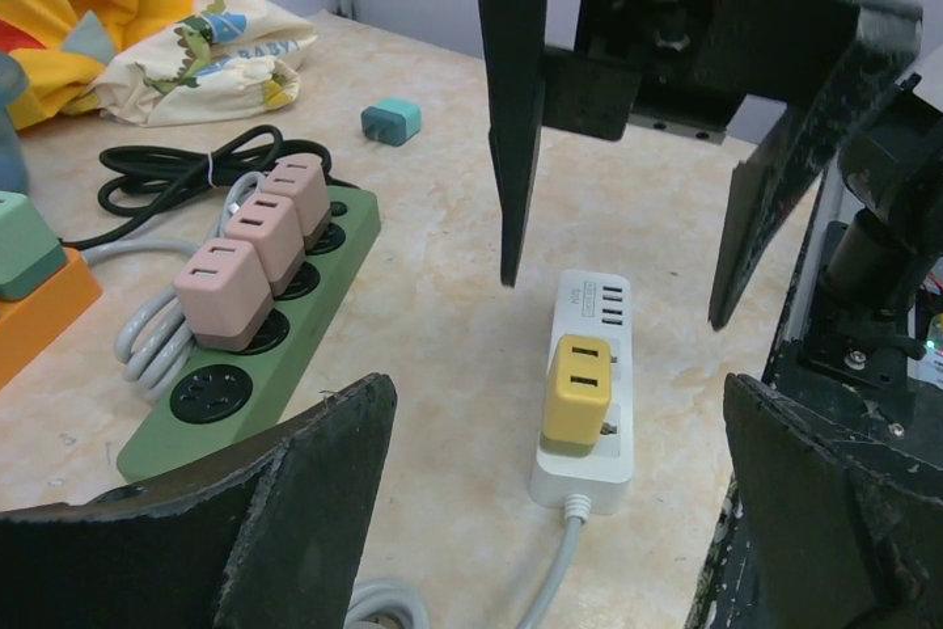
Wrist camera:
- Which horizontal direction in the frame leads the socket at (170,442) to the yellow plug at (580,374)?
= right
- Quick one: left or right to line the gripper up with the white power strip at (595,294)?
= right
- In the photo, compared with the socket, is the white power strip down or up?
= up
